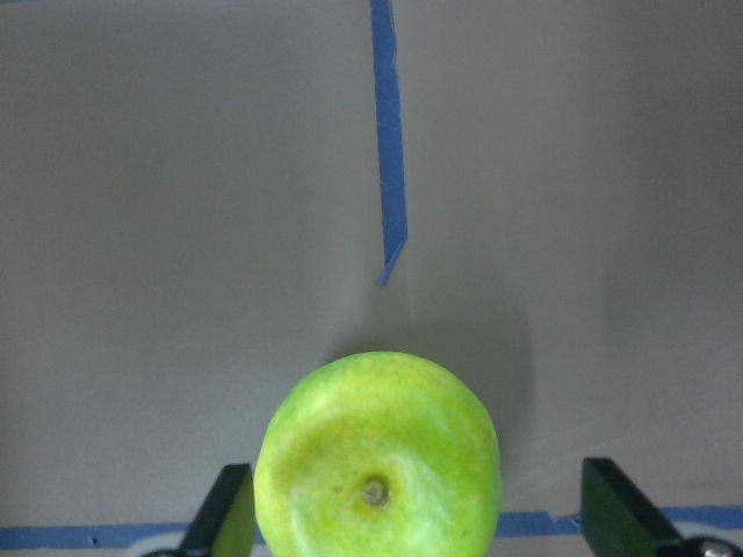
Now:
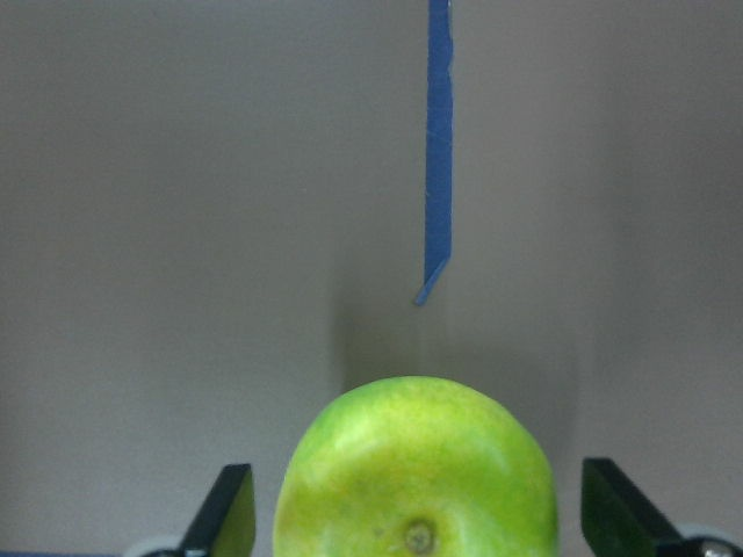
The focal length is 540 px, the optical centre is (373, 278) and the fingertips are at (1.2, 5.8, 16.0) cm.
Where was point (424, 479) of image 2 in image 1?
[373, 441]
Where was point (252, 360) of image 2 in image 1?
[236, 346]
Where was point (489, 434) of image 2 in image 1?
[428, 399]
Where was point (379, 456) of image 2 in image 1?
[332, 425]
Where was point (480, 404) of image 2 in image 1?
[423, 373]
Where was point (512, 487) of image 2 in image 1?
[449, 443]
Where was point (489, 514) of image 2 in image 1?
[429, 467]
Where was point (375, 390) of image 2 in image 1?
[334, 367]
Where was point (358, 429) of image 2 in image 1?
[315, 403]
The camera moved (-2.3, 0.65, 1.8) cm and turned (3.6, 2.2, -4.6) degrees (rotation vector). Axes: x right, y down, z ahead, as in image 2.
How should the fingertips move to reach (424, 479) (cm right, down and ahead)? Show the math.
Match in image 1: (373, 441)
Lens distortion: small
Without the rotation = (373, 441) rotated by (-3.6, -2.2, 4.6) degrees = (337, 478)
Parallax in x = 337 - 424 = -87 px
Pixels from centre = 337 - 373 = -36 px
Depth = (focal length * move right - pixels from centre * move ahead) / parallax = (540 * (-2.3) - (-36) * 1.8) / (-87) = (-1242 - (-64.8)) / (-87) = -1177.2 / (-87) = 13.5 cm
Right of the camera = (x - centre x) * depth / focal length = (424 - 373) * 13.5 / 540 = 1.3 cm
Down from the camera = (y - centre y) * depth / focal length = (479 - 278) * 13.5 / 540 = 5.0 cm
Offset = (right, down, depth) - fingertips = (1.3, 5.0, 13.5) - (1.2, 5.8, 16.0) = (0.1, -0.8, -2.5) cm
Is that point where the fingertips would close? yes
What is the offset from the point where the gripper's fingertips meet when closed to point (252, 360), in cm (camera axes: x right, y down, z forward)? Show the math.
Match in image 1: (236, 346)
Lens distortion: small
Without the rotation = (236, 346) rotated by (-3.6, -2.2, 4.6) degrees = (206, 369)
Parallax in x = 206 - 252 = -46 px
Pixels from centre = 206 - 373 = -167 px
Depth = (focal length * move right - pixels from centre * move ahead) / parallax = (540 * (-2.3) - (-167) * 1.8) / (-46) = (-1242 - (-300.6)) / (-46) = -941.4 / (-46) = 20.5 cm
Right of the camera = (x - centre x) * depth / focal length = (252 - 373) * 20.5 / 540 = -4.6 cm
Down from the camera = (y - centre y) * depth / focal length = (360 - 278) * 20.5 / 540 = 3.1 cm
Offset = (right, down, depth) - fingertips = (-4.6, 3.1, 20.5) - (1.2, 5.8, 16.0) = (-5.8, -2.7, 4.5) cm
Is that point where the fingertips would close? no
